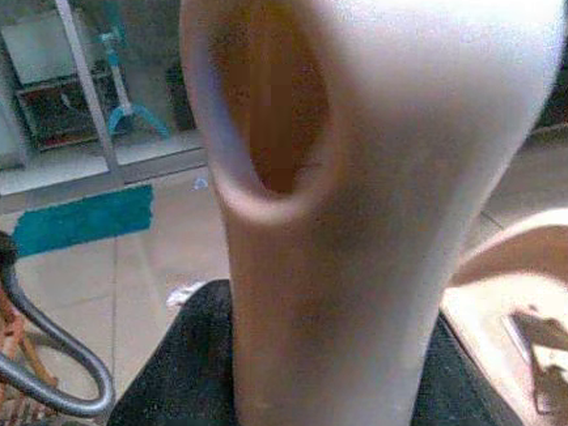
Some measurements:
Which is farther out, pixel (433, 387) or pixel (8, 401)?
pixel (8, 401)
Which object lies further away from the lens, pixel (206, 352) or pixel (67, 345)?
pixel (67, 345)
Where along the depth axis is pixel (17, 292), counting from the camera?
979 millimetres
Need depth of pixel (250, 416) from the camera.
59 millimetres
